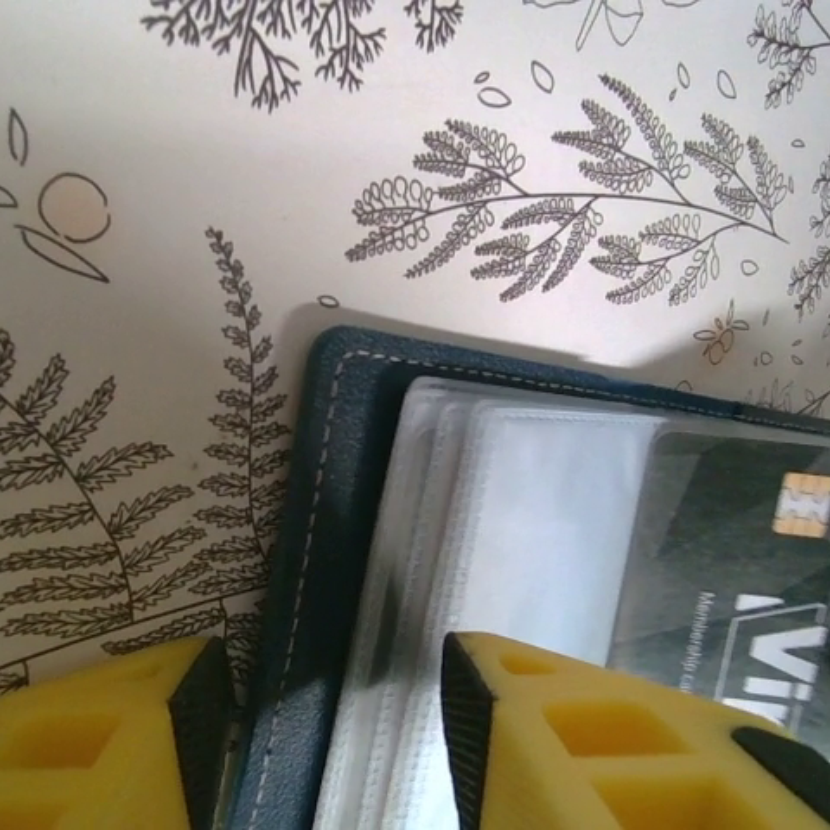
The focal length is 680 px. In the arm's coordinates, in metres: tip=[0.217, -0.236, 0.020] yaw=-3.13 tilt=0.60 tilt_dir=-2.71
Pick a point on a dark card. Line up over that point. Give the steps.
Dark card: pixel (742, 604)
Spot straight below the gripper: (325, 655)
Gap right in the image ≈ 0.077 m
Gap up in the image ≈ -0.007 m, ignoring height (the point only appears above the landing spot because of the viewpoint)
Image right, in the arm's axes = (cos(yaw), sin(yaw)) = (cos(-3.13), sin(-3.13)) = (-1.000, -0.012)
Image up, in the arm's axes = (-sin(yaw), cos(yaw)) = (0.012, -1.000)
Move = gap right × image right + gap up × image up = 0.077 × (-1.000, -0.012) + (-0.007) × (0.012, -1.000) = (-0.077, 0.006) m
Target = tip + move = (0.217, -0.236) + (-0.077, 0.006) = (0.140, -0.230) m
Distance to move = √((-0.077)² + 0.006²) = 0.077 m
Lined up before the move (within 0.02 m)? 0.077 ≥ 0.02, so no
